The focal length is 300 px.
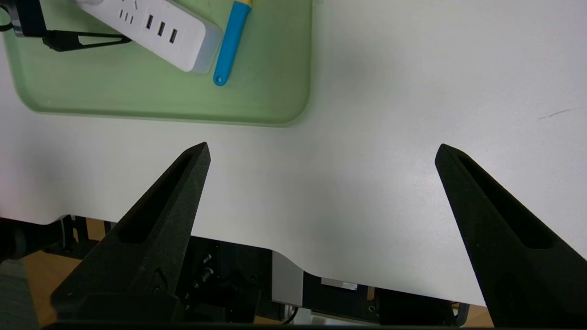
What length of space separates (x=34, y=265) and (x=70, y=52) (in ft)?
6.47

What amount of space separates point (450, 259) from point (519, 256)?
0.823 ft

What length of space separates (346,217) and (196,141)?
0.18 metres

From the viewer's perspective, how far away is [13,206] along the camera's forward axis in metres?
0.44

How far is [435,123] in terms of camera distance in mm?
263

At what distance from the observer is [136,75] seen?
0.33 m

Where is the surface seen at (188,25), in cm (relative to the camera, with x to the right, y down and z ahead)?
(-9.8, -12.8, 26.8)

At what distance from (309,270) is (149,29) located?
29.5cm

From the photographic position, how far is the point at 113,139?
36.2 centimetres

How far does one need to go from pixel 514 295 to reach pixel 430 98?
0.721 ft

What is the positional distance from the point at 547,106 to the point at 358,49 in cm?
16.0

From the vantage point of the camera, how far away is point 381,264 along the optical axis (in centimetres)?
30.8

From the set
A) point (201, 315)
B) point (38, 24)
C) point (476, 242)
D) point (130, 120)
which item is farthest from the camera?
point (201, 315)

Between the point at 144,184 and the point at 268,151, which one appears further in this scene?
the point at 144,184

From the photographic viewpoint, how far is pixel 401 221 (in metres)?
0.29

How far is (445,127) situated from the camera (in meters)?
0.26

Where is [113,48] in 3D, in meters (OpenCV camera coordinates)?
(-0.204, -0.133, 0.330)

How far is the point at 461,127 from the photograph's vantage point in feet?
0.85

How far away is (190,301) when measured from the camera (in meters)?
0.47

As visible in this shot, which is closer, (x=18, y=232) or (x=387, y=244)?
(x=387, y=244)

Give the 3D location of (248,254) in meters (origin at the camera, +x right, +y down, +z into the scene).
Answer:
(-0.078, 0.145, 0.490)

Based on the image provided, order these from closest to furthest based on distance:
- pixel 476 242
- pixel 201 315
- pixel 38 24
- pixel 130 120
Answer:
pixel 476 242
pixel 38 24
pixel 130 120
pixel 201 315

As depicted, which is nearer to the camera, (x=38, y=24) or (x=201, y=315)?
(x=38, y=24)
